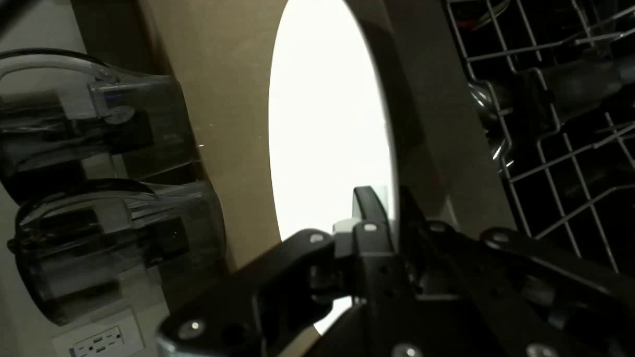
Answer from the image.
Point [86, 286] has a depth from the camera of 20.8 in.
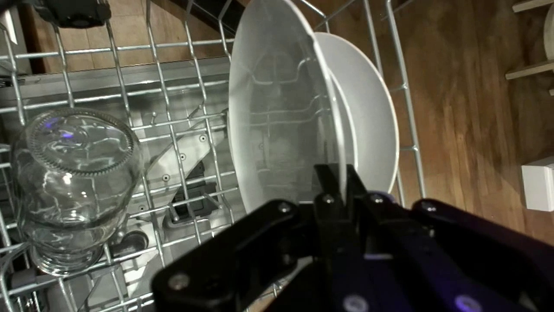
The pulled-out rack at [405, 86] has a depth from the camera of 11.7 in.
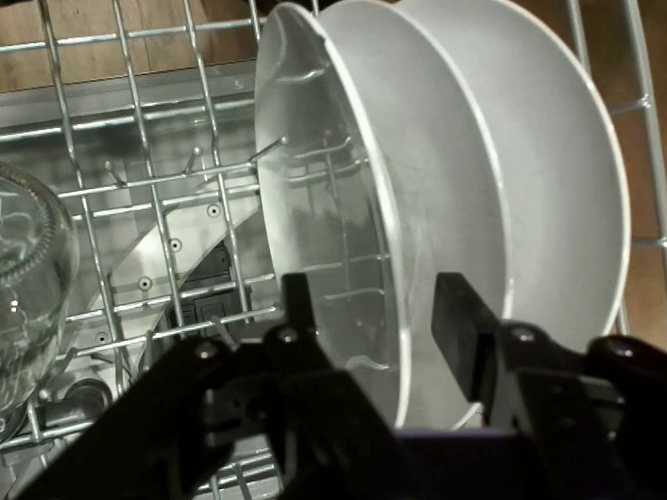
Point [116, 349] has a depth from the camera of 12.7 in.
